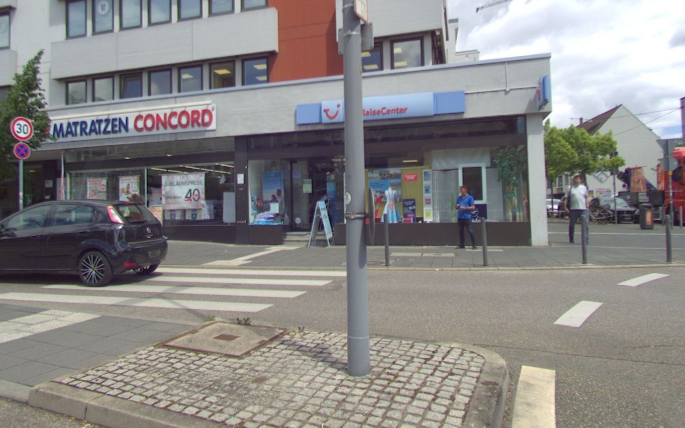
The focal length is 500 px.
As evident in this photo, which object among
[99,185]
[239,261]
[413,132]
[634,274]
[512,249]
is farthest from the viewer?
[99,185]

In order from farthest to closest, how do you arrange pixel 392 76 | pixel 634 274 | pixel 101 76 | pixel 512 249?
1. pixel 101 76
2. pixel 392 76
3. pixel 512 249
4. pixel 634 274

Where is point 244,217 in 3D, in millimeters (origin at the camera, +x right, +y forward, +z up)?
(-3152, 15891, -100)

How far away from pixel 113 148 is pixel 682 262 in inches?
666

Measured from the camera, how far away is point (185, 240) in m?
8.91

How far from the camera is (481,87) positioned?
1393 cm

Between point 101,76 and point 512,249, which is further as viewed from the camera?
point 101,76

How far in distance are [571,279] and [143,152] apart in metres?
15.1

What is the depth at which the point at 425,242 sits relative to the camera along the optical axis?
14.7 metres

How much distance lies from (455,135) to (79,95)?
58.3ft

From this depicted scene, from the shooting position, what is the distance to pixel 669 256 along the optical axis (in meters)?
11.3

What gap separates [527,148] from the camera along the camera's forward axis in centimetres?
1647

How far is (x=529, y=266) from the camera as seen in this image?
9.82 m

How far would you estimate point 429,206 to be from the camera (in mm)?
15081

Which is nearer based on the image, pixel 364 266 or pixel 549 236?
pixel 364 266

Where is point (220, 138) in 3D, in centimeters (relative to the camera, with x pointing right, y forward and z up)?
(-399, 1598, 240)

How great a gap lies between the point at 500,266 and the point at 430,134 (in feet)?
21.0

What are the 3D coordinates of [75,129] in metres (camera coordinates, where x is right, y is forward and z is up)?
(-9.57, 17.08, 2.91)

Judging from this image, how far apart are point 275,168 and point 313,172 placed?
5287 mm

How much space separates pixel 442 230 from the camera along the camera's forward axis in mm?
14566

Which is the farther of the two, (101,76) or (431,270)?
(101,76)

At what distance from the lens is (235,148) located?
1595 centimetres

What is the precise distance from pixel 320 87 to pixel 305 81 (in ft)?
1.65
